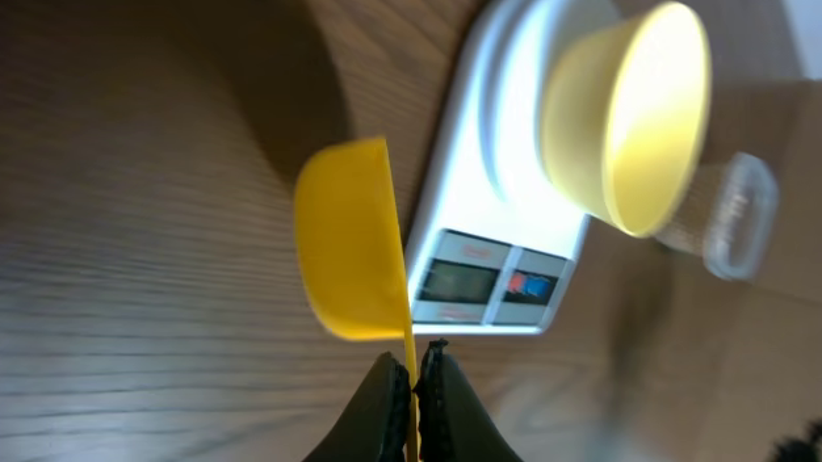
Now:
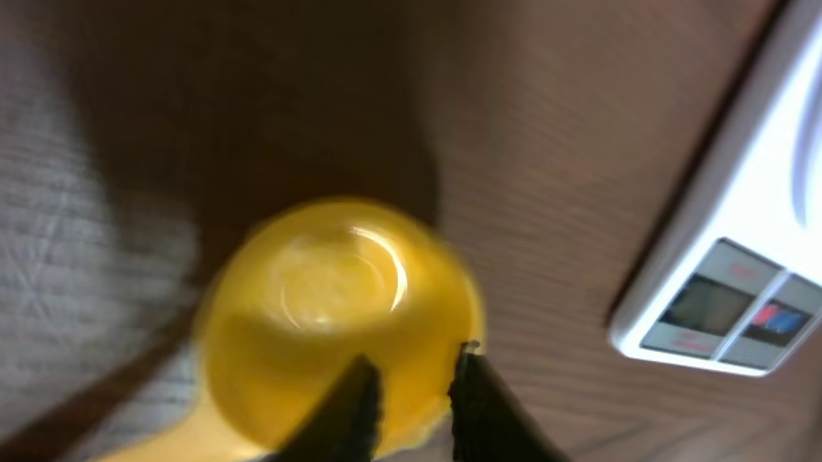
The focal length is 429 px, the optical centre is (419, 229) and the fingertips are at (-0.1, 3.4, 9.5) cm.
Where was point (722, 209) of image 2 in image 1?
[441, 205]
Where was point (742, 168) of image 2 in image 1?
[445, 175]
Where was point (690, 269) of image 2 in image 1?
[426, 256]
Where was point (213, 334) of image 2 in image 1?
out of view
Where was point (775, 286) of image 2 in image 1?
[514, 260]
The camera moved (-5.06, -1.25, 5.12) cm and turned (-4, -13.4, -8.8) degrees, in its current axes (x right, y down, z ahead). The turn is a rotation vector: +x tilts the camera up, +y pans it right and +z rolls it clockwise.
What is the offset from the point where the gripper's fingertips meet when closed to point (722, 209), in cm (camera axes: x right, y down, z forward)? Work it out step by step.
In image 1: (441, 205)
Lens distortion: small
Without the rotation = (441, 205) rotated by (4, 13.4, 8.8) degrees = (551, 185)
Parallax in x = 551 - 722 = -171 px
Pixels from centre = 551 - 419 = 132 px
Depth = (focal length × move right - pixels from centre × move ahead) / parallax = (429 × (-5.06) - 132 × 5.12) / (-171) = (-2170.74 - 675.84) / (-171) = -2846.58 / (-171) = 16.6 cm
Right of the camera ≈ 11.9 cm
Down from the camera ≈ -0.8 cm
Offset = (right, down, depth) - fingertips = (11.9, -0.8, 16.6) - (-0.1, 3.4, 9.5) = (12.0, -4.2, 7.1) cm
Would the fingertips close on that exact spot? no
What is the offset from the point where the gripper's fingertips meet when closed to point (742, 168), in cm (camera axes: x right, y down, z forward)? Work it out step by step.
In image 1: (445, 175)
Lens distortion: small
Without the rotation = (445, 175) rotated by (4, 13.4, 8.8) degrees = (561, 154)
Parallax in x = 561 - 742 = -181 px
Pixels from centre = 561 - 419 = 142 px
Depth = (focal length × move right - pixels from centre × move ahead) / parallax = (429 × (-5.06) - 142 × 5.12) / (-181) = (-2170.74 - 727.04) / (-181) = -2897.78 / (-181) = 16.0 cm
Right of the camera ≈ 12.2 cm
Down from the camera ≈ -2.3 cm
Offset = (right, down, depth) - fingertips = (12.2, -2.3, 16.0) - (-0.1, 3.4, 9.5) = (12.3, -5.7, 6.5) cm
Would the fingertips close on that exact spot? no
